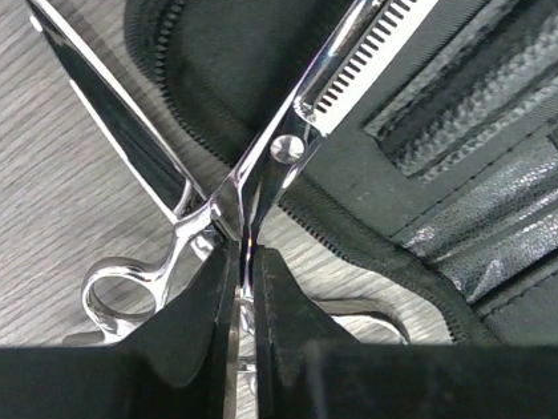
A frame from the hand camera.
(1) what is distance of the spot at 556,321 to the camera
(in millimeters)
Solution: 162 millimeters
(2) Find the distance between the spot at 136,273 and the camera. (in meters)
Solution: 0.159 meters
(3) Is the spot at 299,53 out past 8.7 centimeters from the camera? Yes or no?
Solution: yes
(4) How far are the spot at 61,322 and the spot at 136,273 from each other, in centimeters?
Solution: 3.6 centimeters
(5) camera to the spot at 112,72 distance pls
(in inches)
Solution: 5.1 inches
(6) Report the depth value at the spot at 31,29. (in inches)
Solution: 4.8 inches
